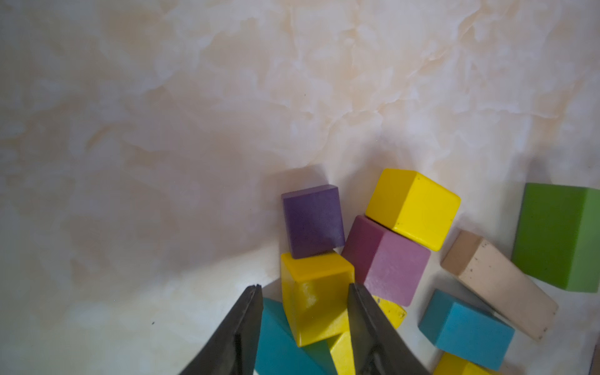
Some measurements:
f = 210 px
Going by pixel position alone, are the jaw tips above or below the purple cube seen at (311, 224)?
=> In the camera image, the jaw tips are below the purple cube seen at (311, 224).
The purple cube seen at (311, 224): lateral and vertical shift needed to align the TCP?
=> 5mm right and 19mm up, then it's aligned.
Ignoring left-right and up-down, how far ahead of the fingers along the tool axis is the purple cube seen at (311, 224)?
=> That'd be 26mm.
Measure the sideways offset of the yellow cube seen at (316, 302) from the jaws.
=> Should be 6mm right.
